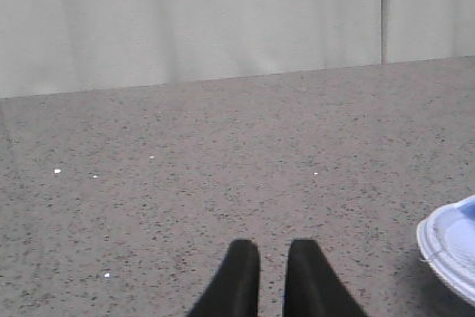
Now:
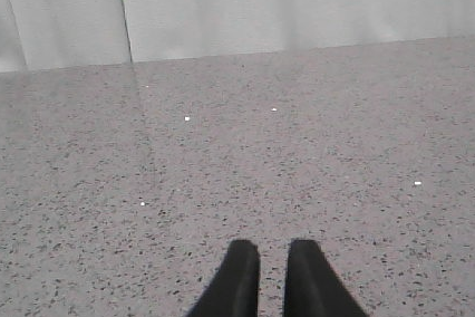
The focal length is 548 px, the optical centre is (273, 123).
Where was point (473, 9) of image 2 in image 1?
[346, 42]
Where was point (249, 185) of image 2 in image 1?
[121, 253]
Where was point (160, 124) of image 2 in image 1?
[26, 179]
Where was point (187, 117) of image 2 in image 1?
[58, 169]
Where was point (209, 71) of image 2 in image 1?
[83, 110]
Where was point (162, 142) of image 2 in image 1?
[28, 202]
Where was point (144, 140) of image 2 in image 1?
[7, 200]
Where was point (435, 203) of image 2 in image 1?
hidden
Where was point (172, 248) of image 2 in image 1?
out of view
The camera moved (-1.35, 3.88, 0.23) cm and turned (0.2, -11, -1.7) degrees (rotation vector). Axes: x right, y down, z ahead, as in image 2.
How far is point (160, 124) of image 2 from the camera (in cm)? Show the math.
In image 1: (26, 179)
Lens distortion: small
Corrected for the turn = (26, 179) rotated by (-0.2, 11, 1.7) degrees = (142, 172)
Shift in y = 172 - 124 = 48 px
Pixels from centre = 172 - 123 = 49 px
Depth = (focal length · move down - pixels from centre · move ahead) / shift = (548 · 3.88 - 49 · 0.23) / 48 = (2126.24 - 11.27) / 48 = 2114.97 / 48 = 44.1 cm
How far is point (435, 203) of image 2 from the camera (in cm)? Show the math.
In image 1: hidden, so can't triangulate
Depth ≈ 30.8 cm
